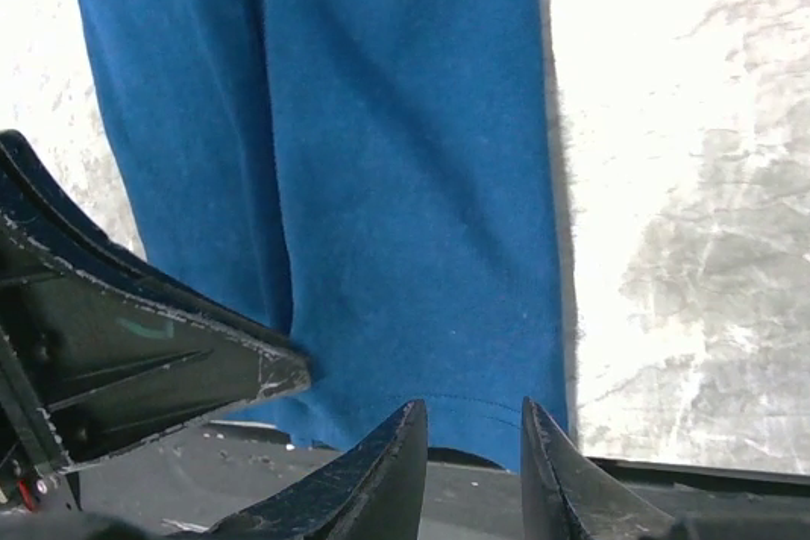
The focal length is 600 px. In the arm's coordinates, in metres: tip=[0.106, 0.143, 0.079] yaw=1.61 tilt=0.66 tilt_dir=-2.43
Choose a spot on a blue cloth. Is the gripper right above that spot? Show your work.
Blue cloth: at (331, 146)
Going straight down, the gripper lands at: (573, 325)
Offset right in the picture ≈ -0.092 m
Offset up in the picture ≈ 0.060 m
Picture right, in the arm's axes = (cos(yaw), sin(yaw)) = (cos(1.61), sin(1.61)) = (-0.039, 0.999)
Picture up, in the arm's axes = (-sin(yaw), cos(yaw)) = (-0.999, -0.039)
Move = offset right × picture right + offset up × picture up = -0.092 × (-0.039, 0.999) + 0.060 × (-0.999, -0.039) = (-0.056, -0.094) m
New position = tip + move = (0.106, 0.143) + (-0.056, -0.094) = (0.050, 0.049) m
Distance to move = √((-0.056)² + (-0.094)²) = 0.109 m
Lined up (within 0.02 m)? 0.109 ≥ 0.02, so no
